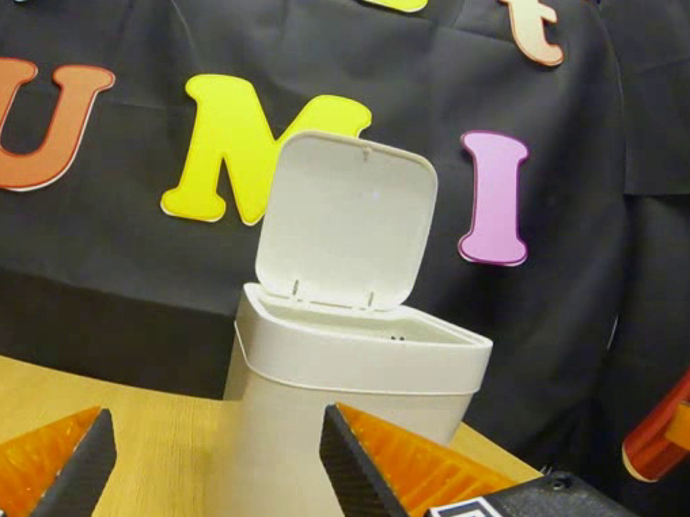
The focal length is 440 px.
### From this vantage point, how far off is the bin near [279, 462]?
27 cm

### Measure the point at [543, 441] to the bin near [279, 462], straight line.
79 cm

### Does the point at [98, 204] appear closer to the camera than the point at [440, 80] in this picture?
yes

### Who's farther from the camera here, the point at [254, 365] or the point at [470, 19]?
the point at [470, 19]

### Tell me if the point at [135, 425] is nearer to the camera than 88 cm.
yes

### Depth estimate for the point at [543, 441], please.
80 cm

